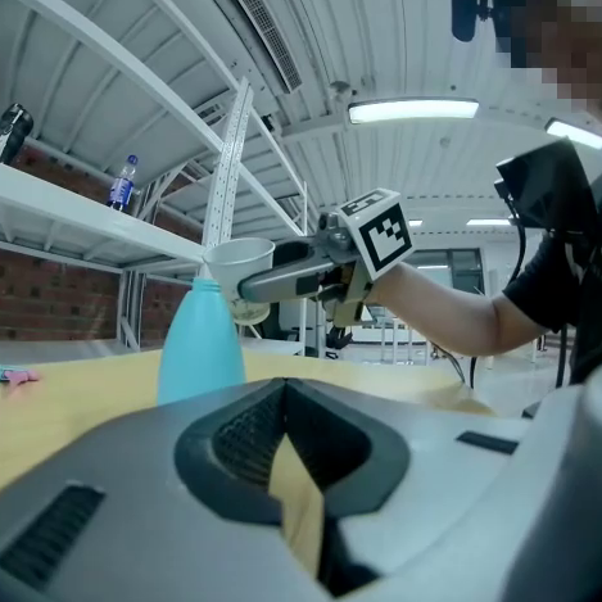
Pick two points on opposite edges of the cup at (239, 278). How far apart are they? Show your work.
Actual size ≈ 10.3 cm
Edge pixels: (239, 239), (239, 324)
Size in the image = 324 - 239 = 85 px
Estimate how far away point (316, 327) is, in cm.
219.2
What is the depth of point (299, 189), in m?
1.46
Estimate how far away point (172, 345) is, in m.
0.13
